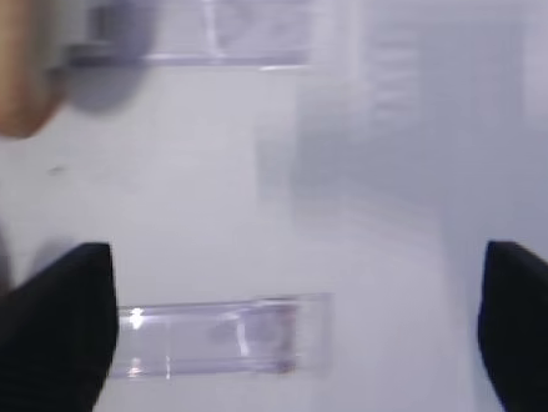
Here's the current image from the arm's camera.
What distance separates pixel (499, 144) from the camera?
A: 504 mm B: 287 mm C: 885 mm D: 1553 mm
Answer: B
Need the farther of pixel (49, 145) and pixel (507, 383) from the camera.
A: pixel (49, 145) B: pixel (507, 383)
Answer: A
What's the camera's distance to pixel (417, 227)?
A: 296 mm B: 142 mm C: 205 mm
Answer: A
